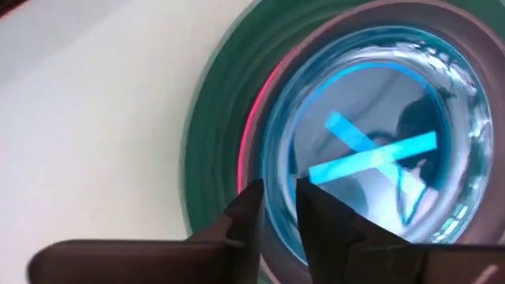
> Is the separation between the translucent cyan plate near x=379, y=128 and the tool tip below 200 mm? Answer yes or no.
Yes.
